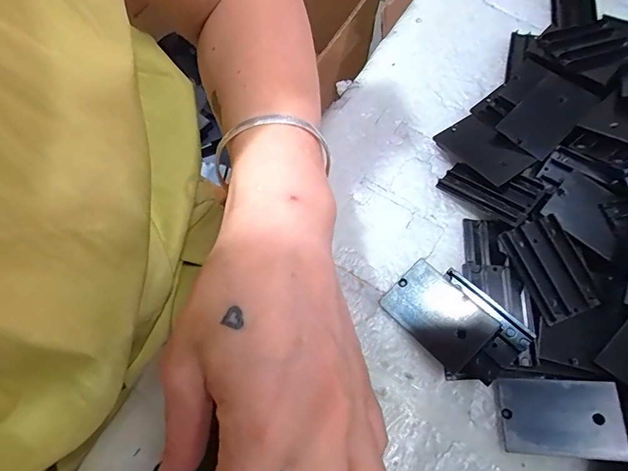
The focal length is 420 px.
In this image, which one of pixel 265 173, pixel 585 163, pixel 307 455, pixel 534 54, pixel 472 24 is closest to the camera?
pixel 307 455

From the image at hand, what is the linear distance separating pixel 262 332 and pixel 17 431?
0.484 feet

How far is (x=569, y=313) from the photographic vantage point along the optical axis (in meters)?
0.222

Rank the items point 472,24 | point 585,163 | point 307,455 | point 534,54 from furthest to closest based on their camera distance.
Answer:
point 472,24, point 534,54, point 585,163, point 307,455

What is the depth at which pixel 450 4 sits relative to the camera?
32.4 centimetres

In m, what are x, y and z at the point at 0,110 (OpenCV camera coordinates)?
(-0.086, -0.034, 0.114)

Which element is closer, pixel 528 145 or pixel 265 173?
pixel 265 173

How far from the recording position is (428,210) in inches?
10.44

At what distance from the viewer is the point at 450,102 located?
11.64 inches

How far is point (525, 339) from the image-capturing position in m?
0.209

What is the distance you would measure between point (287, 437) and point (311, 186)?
95 mm

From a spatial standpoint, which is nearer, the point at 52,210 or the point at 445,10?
the point at 52,210

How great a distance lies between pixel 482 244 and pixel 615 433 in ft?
0.366

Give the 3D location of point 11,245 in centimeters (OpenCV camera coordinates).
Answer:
(-9.6, 0.3, 13.2)

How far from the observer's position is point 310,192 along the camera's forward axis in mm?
173

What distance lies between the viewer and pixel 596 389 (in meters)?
0.211

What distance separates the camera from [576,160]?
25.7 centimetres

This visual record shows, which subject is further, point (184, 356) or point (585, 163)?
point (585, 163)

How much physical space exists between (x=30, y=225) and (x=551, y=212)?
0.822 ft

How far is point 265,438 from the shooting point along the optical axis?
128mm

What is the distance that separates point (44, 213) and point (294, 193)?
0.284 feet

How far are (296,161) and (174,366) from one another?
0.095 meters

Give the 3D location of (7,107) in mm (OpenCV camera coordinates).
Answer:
(-85, -35, 116)
